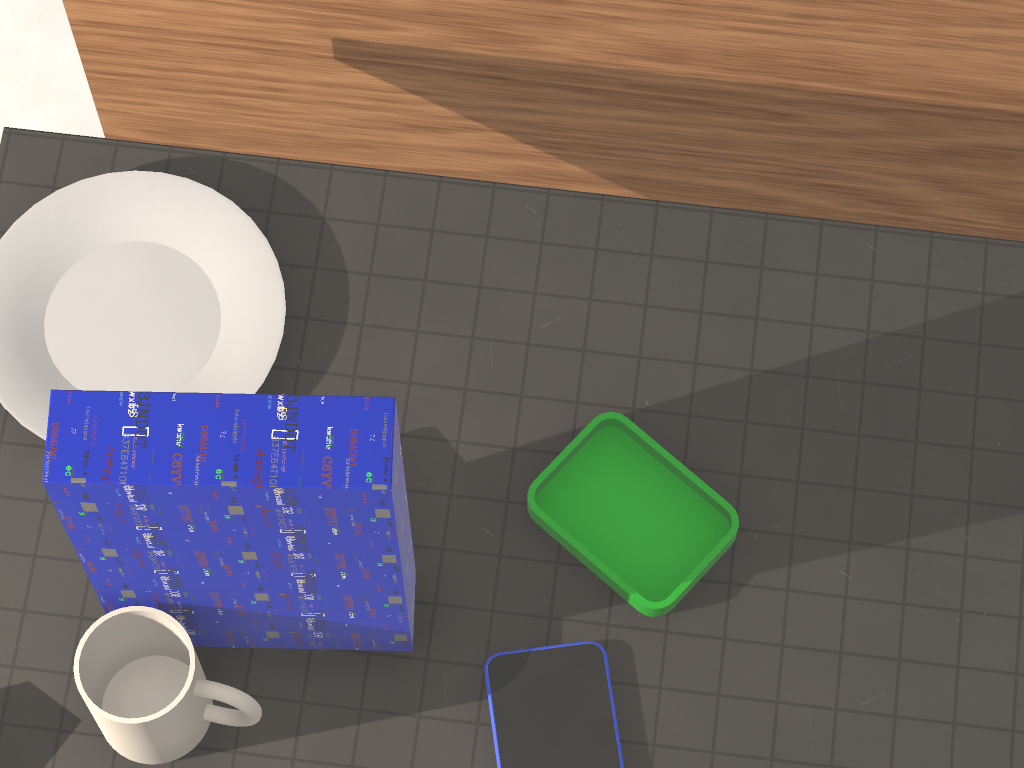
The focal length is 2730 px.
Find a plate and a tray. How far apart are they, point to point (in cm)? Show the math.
Plate: pixel (135, 294), depth ~ 174.7 cm
Tray: pixel (632, 514), depth ~ 169.3 cm
Difference across the image ~ 34.5 cm
Depth difference = 174.7 - 169.3 = 5.4 cm
Distance = sqrt(difference across the image**2 + depth difference**2) = sqrt(34.5**2 + 5.4**2) = 34.9 cm
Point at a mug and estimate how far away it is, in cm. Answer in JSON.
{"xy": [147, 678], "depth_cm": 165.4}
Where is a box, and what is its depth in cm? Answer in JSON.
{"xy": [240, 513], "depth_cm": 142.8}
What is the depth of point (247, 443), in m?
1.396
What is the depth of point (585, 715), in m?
1.640
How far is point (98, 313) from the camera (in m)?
1.742
